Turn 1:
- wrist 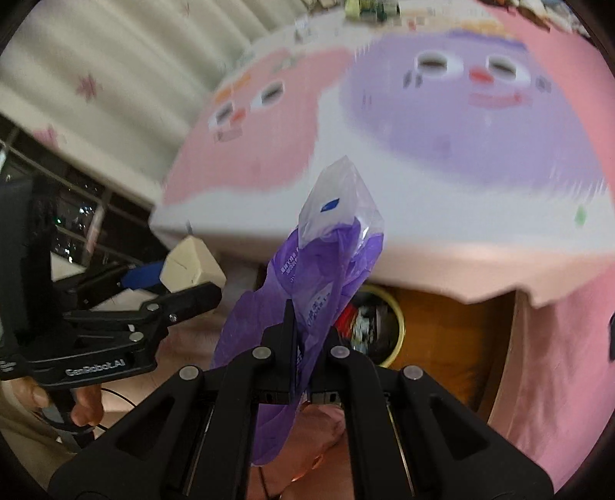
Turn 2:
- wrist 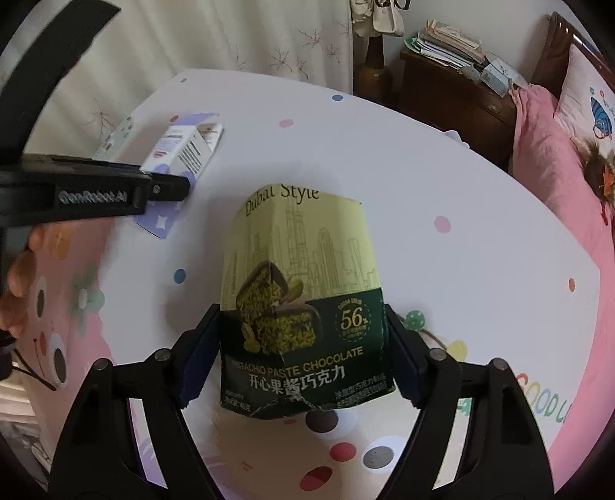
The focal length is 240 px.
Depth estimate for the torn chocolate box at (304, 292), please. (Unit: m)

about 0.084 m

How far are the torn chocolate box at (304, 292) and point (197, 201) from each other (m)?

about 0.155 m

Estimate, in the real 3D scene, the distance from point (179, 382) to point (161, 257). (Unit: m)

about 0.145 m

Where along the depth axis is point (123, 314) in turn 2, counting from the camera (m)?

about 0.161 m

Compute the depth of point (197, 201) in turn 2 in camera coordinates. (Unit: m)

about 0.191 m

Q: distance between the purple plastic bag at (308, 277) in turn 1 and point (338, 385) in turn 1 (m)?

about 0.050 m

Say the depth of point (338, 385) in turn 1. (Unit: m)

about 0.069 m

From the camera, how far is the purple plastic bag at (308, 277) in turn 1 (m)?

about 0.104 m

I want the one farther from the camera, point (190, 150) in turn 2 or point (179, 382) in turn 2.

point (190, 150) in turn 2

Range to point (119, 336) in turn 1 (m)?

about 0.098 m

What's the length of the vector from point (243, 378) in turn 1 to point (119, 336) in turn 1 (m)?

about 0.101 m

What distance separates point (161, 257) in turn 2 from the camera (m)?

about 0.176 m

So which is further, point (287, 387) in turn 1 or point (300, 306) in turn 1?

point (300, 306) in turn 1

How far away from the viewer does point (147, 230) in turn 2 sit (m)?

about 0.183 m

